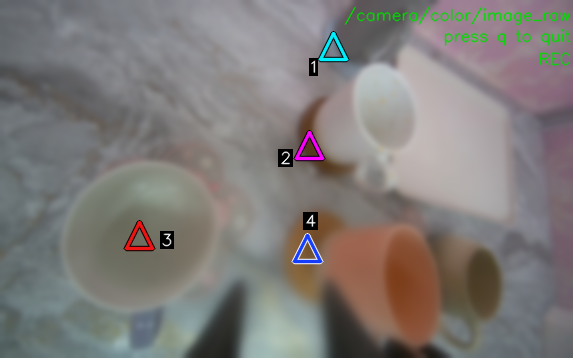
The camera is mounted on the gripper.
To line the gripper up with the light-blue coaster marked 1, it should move 8.2 cm to the right and 11.5 cm up.
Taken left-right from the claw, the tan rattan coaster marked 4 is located 3.2 cm to the right.
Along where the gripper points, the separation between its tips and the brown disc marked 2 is 20.1 cm.
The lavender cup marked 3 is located 17.6 cm from the end effector's fingertips.
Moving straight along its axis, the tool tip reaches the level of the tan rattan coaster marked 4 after 13.3 cm.
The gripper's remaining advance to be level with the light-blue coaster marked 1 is 30.7 cm.
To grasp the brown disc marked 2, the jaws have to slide right.
